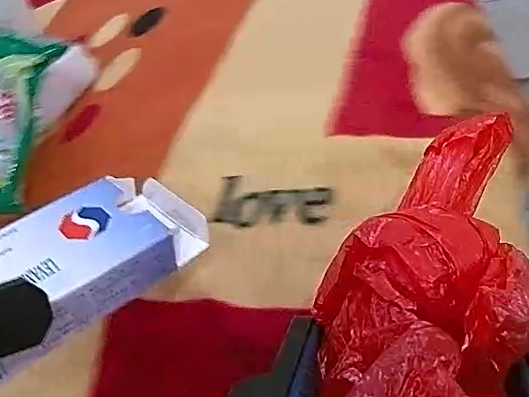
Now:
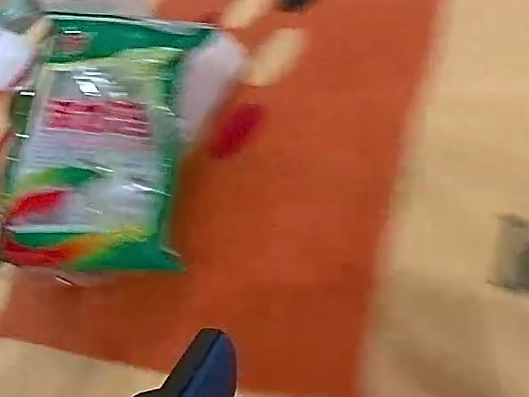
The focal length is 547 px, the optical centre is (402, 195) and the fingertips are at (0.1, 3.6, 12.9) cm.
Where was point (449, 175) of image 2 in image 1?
[203, 152]
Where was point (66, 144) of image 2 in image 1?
out of view
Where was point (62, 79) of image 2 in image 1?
out of view
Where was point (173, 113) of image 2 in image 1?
[33, 105]
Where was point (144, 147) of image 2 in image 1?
[11, 128]
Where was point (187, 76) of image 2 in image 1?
[46, 79]
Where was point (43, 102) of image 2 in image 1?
out of view
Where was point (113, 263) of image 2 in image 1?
out of view
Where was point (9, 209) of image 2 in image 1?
out of view
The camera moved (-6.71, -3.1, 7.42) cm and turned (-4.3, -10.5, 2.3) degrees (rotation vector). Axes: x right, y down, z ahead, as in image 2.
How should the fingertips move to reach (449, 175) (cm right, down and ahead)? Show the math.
Same point in image 1: (203, 152)
Lens distortion: too large to triangulate
Depth ≈ 18.8 cm
Right of the camera = (x - centre x) × depth / focal length = (449 - 402) × 18.8 / 547 = 1.6 cm
Down from the camera = (y - centre y) × depth / focal length = (175 - 195) × 18.8 / 547 = -0.7 cm
Offset = (right, down, depth) - fingertips = (1.6, -0.7, 18.8) - (0.1, 3.6, 12.9) = (1.5, -4.3, 5.9) cm
Between the fingers? no
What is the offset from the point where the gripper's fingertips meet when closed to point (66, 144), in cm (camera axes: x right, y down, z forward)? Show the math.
Same point in image 1: out of view, so can't triangulate
Depth ≈ 21.4 cm
Right of the camera ≈ -15.3 cm
Down from the camera ≈ -2.3 cm
Offset = (right, down, depth) - fingertips = (-15.3, -2.3, 21.4) - (0.1, 3.6, 12.9) = (-15.4, -5.9, 8.5) cm
Between the fingers? no
